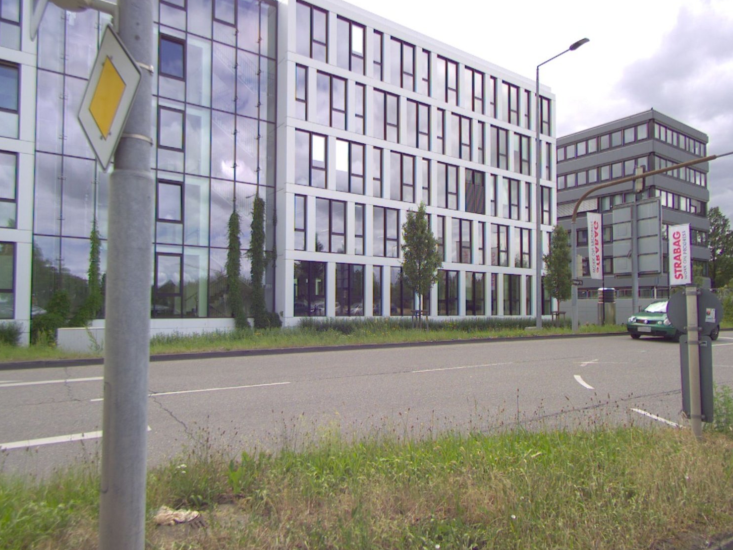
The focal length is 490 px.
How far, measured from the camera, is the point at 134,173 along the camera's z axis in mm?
1894

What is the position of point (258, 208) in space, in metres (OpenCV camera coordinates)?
(-5.90, -3.48, 26.35)

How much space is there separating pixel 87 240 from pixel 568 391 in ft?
68.8

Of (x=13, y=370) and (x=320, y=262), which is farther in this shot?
(x=320, y=262)

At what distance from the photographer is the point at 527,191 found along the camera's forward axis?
130ft

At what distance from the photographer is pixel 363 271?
29413 millimetres

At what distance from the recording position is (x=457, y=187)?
114 ft

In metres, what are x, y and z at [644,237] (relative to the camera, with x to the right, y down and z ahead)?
(12.73, -1.64, 23.32)

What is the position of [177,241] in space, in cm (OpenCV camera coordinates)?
(-948, -160, 2388)

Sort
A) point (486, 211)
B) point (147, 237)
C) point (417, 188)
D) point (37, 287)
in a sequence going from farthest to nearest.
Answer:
point (486, 211) → point (417, 188) → point (37, 287) → point (147, 237)

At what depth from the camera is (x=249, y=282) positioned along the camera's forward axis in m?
26.5

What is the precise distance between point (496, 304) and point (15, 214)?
29914 millimetres

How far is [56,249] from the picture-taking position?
20594mm

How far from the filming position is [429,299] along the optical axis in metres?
32.5

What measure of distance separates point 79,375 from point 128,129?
7.69 meters

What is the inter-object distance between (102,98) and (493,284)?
1434 inches

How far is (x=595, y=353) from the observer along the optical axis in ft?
42.3

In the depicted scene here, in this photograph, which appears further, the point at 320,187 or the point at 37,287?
the point at 320,187

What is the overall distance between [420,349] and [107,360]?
24.9 feet

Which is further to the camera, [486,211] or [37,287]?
[486,211]

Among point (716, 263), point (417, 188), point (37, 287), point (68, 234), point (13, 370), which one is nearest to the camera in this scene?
point (13, 370)

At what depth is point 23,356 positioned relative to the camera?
9.00 m

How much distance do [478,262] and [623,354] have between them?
22771 mm
